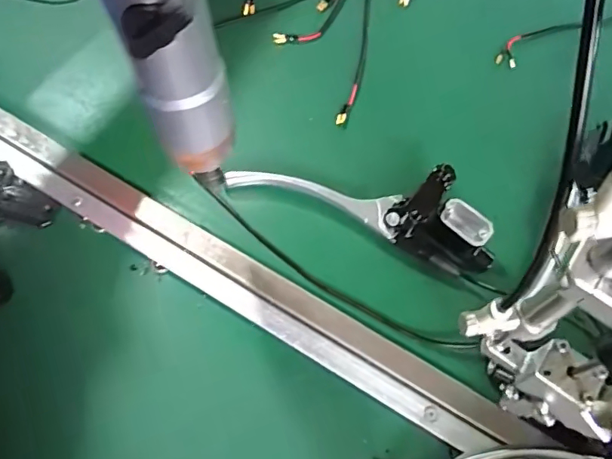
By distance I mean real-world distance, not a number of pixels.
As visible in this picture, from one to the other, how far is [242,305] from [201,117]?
17.3 cm

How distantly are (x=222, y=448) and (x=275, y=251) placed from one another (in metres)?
0.144

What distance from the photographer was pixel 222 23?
0.472 metres

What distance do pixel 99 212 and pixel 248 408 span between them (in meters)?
0.186

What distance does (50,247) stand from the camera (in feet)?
1.238

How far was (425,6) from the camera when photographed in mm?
503

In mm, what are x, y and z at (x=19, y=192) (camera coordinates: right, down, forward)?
(-222, -29, 389)

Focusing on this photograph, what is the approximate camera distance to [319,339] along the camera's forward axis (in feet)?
1.180

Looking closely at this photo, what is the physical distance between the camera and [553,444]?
0.328m

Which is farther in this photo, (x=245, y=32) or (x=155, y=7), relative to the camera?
(x=245, y=32)

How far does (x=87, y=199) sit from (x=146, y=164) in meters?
0.053

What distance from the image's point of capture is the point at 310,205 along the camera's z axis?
0.394 m

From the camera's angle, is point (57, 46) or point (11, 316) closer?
point (11, 316)

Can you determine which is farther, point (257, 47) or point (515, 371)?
point (257, 47)

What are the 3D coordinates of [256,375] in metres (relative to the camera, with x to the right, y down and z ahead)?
(-0.035, 0.103, 0.354)

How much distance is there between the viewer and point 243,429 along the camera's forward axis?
0.342m

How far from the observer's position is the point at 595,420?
216 mm

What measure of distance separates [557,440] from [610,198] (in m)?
0.269

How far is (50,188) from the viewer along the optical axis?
391 millimetres

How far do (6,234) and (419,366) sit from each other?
322 mm

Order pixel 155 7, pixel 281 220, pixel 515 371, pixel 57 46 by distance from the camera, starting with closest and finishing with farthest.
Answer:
1. pixel 155 7
2. pixel 515 371
3. pixel 281 220
4. pixel 57 46

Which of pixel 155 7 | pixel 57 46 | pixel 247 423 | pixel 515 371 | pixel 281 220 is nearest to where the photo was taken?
pixel 155 7

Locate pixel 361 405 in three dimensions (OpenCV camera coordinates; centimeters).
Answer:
(3.8, 12.1, 34.4)
